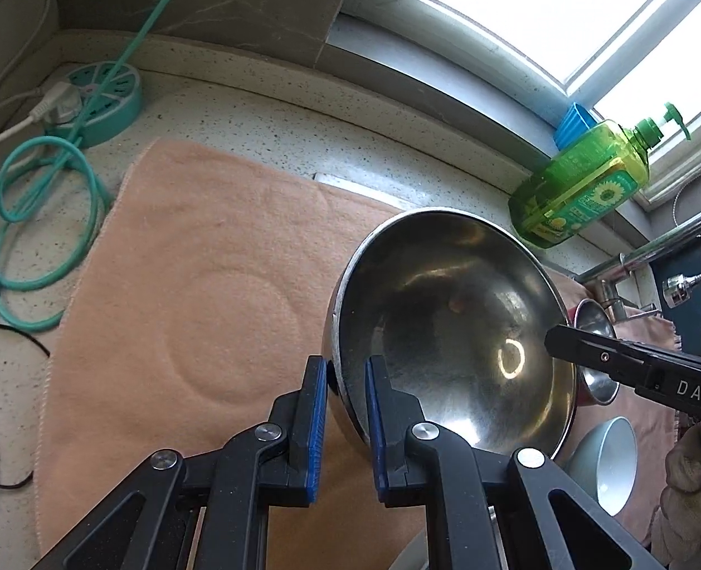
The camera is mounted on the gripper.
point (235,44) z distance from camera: 29.3 cm
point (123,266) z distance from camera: 19.0 cm
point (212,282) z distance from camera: 21.6 cm
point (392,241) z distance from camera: 16.2 cm
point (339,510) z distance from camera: 19.3 cm
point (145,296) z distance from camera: 19.3 cm
